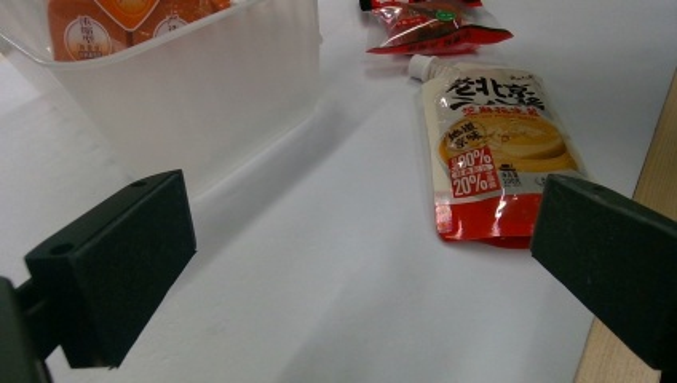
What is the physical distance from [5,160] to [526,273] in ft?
1.079

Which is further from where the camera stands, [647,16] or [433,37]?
[647,16]

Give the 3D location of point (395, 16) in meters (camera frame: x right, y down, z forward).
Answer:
(0.050, -0.154, 0.303)

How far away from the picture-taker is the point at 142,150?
6.60 inches

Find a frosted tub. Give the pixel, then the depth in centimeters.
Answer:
(198,96), 16.7 centimeters

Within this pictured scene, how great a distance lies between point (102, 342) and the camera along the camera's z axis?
6.1 centimetres

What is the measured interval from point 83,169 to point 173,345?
0.146m

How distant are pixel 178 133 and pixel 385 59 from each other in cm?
19.3

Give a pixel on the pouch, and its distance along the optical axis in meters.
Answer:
(500, 150), 0.187 meters

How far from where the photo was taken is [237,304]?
16.0cm

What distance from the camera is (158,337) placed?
0.498 ft

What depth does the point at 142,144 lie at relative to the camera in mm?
165

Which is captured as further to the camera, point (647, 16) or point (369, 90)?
point (647, 16)

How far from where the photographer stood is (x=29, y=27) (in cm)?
26.7

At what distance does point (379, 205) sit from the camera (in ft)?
0.637

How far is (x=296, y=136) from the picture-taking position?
236mm

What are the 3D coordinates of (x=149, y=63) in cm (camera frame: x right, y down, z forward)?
(-7.7, -5.3, 14.1)

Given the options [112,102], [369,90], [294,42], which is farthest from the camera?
[369,90]

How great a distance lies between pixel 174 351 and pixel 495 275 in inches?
5.83
